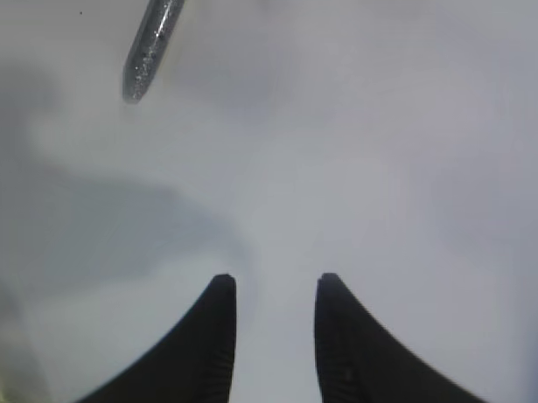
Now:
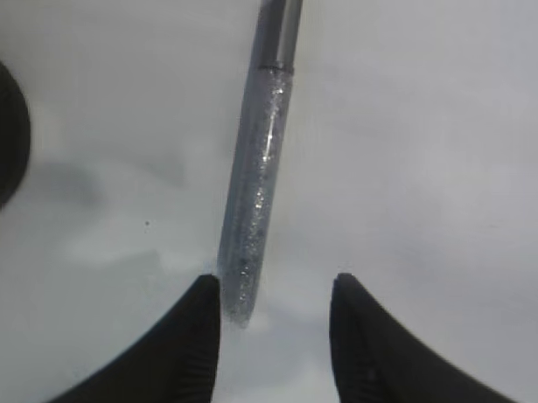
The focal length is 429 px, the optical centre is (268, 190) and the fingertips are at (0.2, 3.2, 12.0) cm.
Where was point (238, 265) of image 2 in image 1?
[139, 57]
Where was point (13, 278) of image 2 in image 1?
out of view
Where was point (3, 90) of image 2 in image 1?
out of view
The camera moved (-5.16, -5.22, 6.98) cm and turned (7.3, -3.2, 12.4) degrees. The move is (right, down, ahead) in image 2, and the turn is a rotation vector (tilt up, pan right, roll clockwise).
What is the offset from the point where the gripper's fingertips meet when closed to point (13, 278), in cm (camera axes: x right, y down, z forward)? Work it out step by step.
Same point in image 1: out of view, so can't triangulate
Estimated depth ≈ 17.4 cm
Right of the camera ≈ -10.2 cm
Down from the camera ≈ 3.5 cm
Offset = (right, down, depth) − fingertips = (-10.2, 3.5, 17.4) − (0.2, 3.2, 12.0) = (-10.4, 0.3, 5.4) cm
If I closed now, would that point be between the fingertips? no
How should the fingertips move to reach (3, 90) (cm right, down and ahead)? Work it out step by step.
Same point in image 1: out of view, so can't triangulate
Estimated depth ≈ 15.2 cm
Right of the camera = (x − centre x) × depth / focal length = (3 − 268) × 15.2 / 429 = -9.4 cm
Down from the camera = (y − centre y) × depth / focal length = (90 − 190) × 15.2 / 429 = -3.5 cm
Offset = (right, down, depth) − fingertips = (-9.4, -3.5, 15.2) − (0.2, 3.2, 12.0) = (-9.6, -6.7, 3.2) cm
If I closed now, would that point be between the fingertips? no
